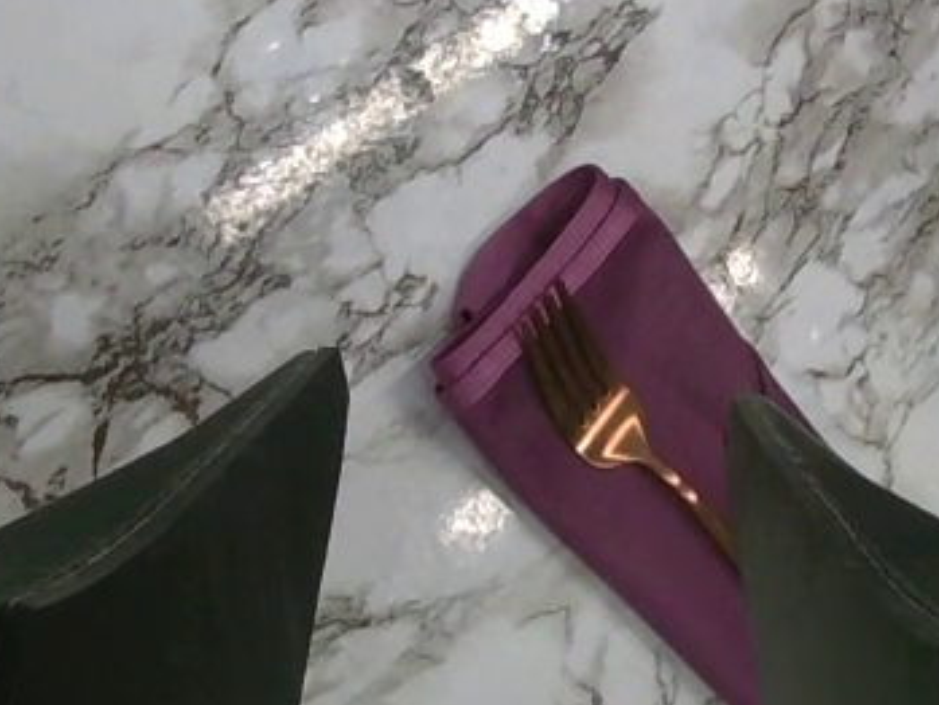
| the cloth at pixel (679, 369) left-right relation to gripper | Right |
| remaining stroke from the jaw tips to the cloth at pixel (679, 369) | 11 centimeters |
